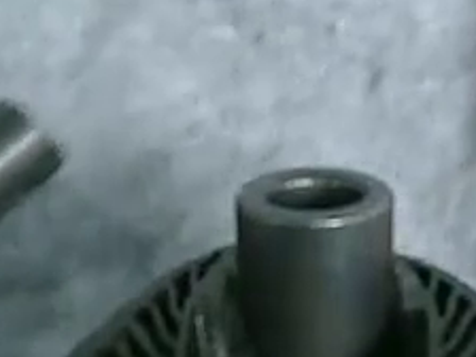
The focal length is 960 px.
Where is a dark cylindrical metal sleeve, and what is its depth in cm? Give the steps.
Pixel: (313, 226)
Endpoints: (245, 335), (389, 329)
Size in pixels = √((389 - 245)² + (335 - 329)²) = 144 px
True size ≈ 1.7 cm
Depth = focal length · true size / size in pixels = 960 · 1.7 / 144 = 11.3 cm
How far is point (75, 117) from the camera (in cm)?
20.2
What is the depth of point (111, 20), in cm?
21.7
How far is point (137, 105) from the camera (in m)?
0.20
